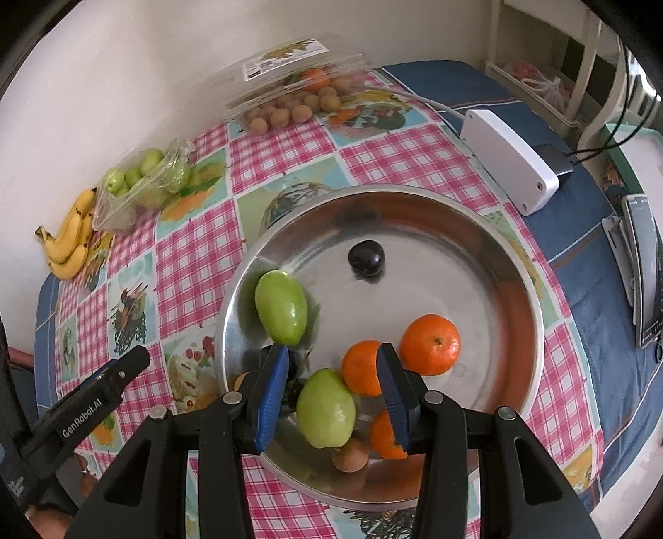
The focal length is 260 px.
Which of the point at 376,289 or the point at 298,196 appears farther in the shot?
the point at 298,196

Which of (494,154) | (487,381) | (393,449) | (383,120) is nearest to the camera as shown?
(393,449)

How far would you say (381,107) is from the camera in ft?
0.851

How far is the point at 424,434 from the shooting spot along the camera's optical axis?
0.060 m

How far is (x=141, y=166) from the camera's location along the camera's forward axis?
0.938ft

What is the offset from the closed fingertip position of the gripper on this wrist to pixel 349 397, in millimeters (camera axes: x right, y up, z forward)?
(11, -35, 20)

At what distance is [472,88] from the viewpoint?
25.3 cm

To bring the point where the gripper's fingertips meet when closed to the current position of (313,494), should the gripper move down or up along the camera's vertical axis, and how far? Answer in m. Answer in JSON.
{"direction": "down", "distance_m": 0.099}

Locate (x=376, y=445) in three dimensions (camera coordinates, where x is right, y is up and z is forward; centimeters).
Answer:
(2.9, -10.2, 13.6)

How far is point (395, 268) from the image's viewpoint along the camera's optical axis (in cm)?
19.3

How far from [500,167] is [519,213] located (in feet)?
0.157

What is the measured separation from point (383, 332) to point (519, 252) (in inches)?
5.53

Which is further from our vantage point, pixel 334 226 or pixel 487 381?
pixel 334 226

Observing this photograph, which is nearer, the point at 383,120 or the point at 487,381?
the point at 487,381

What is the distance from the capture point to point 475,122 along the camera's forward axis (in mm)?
184

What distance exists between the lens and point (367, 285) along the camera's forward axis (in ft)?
0.639

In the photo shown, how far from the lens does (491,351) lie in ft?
0.507

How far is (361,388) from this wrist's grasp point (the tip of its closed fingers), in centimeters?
3.8

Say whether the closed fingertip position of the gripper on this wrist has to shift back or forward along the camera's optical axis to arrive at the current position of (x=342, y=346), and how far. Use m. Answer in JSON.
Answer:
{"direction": "forward", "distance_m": 0.055}

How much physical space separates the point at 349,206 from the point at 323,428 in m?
0.160

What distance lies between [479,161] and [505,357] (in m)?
0.192

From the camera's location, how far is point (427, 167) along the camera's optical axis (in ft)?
0.712

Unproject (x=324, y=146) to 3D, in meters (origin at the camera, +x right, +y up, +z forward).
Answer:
(-0.006, 0.150, 0.247)

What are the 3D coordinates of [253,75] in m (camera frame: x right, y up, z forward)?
(-0.088, 0.242, 0.210)

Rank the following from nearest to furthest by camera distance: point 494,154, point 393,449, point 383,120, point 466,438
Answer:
point 466,438 → point 393,449 → point 494,154 → point 383,120

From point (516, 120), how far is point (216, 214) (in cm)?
40.9

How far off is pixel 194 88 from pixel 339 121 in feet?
0.793
